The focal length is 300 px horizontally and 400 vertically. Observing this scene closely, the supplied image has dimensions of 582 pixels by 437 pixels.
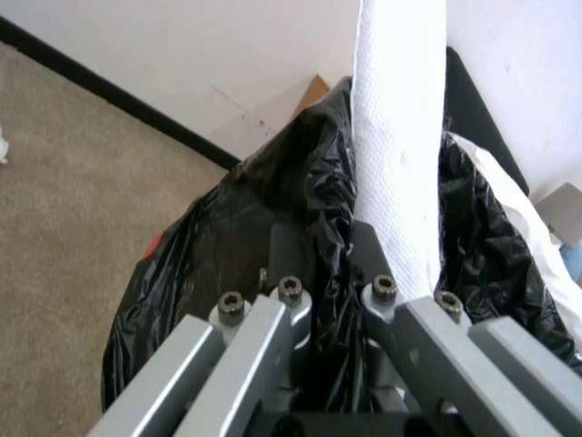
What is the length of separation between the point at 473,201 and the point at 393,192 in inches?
4.26

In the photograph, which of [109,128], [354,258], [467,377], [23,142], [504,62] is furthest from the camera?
[504,62]

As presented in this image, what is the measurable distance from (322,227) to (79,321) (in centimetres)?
54.8

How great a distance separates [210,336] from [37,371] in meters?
0.512

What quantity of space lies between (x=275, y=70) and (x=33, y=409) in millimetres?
924

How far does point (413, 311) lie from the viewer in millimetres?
77

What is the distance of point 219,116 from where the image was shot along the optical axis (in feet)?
3.487

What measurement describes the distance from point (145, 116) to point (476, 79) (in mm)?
1387

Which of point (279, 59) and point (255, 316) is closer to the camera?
point (255, 316)

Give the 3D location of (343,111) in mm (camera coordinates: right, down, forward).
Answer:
(23, -34, 126)

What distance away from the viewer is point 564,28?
130.7 centimetres

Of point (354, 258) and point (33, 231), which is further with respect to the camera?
point (33, 231)

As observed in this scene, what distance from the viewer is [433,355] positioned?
2.76 inches

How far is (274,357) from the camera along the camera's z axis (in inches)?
3.03

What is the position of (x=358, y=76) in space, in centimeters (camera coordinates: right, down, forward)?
(2.9, -4.4, 12.5)

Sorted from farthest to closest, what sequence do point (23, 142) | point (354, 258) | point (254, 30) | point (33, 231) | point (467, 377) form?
point (254, 30) > point (23, 142) > point (33, 231) > point (354, 258) > point (467, 377)

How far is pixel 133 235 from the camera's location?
65.5 cm

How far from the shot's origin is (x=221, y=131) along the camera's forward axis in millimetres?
1094

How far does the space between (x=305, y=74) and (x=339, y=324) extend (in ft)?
3.547

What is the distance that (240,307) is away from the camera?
0.289 ft

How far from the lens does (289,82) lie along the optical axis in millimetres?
1085

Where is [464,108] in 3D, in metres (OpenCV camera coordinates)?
(0.807, -0.375, 1.349)

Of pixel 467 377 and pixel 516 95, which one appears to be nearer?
pixel 467 377
